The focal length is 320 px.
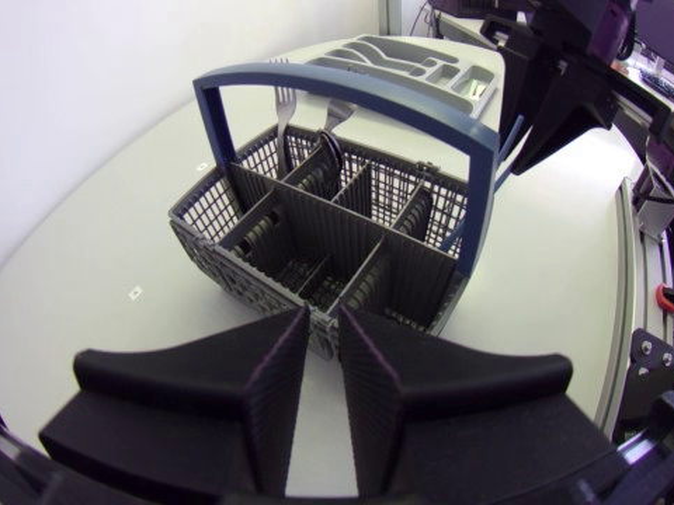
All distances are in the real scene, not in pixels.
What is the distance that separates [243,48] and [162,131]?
1.120ft

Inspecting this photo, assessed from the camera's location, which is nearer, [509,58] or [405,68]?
[509,58]

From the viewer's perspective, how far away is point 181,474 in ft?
0.09

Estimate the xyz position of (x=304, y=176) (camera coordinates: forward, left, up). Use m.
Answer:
(0.276, 0.029, 0.068)

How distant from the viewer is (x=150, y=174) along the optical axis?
0.47 metres

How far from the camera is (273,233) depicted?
0.26 meters

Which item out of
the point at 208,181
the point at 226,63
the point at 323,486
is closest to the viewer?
the point at 323,486

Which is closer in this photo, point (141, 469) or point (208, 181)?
point (141, 469)

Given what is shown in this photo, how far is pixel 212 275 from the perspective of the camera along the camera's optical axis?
0.28m

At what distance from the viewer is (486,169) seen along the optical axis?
122 millimetres

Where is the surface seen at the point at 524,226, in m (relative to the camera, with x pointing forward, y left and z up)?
(0.347, -0.233, 0.028)

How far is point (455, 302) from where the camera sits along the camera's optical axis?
0.580 ft

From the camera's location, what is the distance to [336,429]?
23.8 centimetres

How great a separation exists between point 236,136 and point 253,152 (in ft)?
0.85

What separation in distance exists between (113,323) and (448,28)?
1504 mm

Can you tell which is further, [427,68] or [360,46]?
[360,46]

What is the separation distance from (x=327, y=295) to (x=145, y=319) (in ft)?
0.70

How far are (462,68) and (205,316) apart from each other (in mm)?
652

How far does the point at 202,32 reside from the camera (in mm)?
575

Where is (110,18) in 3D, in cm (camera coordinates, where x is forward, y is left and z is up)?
(37.6, 44.6, 45.3)

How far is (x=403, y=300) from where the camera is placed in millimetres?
254

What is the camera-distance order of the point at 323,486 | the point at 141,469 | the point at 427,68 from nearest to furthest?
1. the point at 141,469
2. the point at 323,486
3. the point at 427,68

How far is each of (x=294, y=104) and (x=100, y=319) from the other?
13.52 inches
